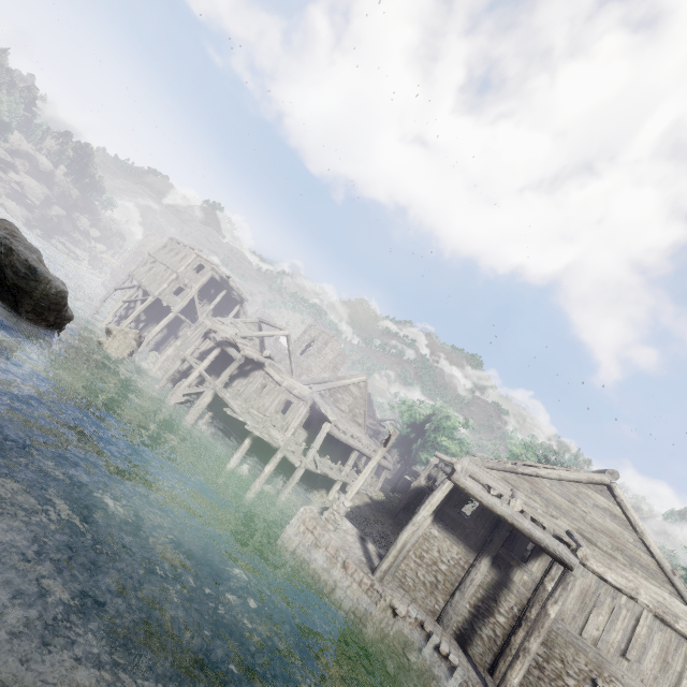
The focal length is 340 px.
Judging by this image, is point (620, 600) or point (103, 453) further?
point (620, 600)

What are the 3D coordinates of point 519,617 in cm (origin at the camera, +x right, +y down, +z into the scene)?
(641, 1002, 1255)

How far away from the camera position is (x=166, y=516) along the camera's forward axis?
10.1 m

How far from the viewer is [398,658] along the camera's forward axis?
11086mm

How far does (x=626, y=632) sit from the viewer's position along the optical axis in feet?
38.3

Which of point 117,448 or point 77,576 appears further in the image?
point 117,448

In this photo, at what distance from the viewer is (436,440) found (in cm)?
3681

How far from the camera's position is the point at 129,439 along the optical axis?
1313cm

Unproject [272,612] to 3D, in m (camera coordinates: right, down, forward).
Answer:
(-1.95, 7.33, 9.37)

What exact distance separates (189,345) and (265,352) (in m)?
9.00

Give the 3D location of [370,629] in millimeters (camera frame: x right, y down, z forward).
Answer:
(908, 9486, 11391)

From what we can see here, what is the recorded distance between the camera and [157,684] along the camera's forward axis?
5.53 meters

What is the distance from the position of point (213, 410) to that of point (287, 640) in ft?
51.9

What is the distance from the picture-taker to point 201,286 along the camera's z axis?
1289 inches

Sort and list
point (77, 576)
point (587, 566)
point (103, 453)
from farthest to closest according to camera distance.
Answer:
1. point (587, 566)
2. point (103, 453)
3. point (77, 576)

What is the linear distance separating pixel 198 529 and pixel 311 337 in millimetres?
33472

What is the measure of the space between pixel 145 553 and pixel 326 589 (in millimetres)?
6959

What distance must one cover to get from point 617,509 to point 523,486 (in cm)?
319

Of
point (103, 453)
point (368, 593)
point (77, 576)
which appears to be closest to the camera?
point (77, 576)

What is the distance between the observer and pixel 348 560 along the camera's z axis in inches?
489

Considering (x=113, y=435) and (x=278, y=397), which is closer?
(x=113, y=435)

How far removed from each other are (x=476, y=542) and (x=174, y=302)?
30.1 m

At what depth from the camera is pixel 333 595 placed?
12.1 meters
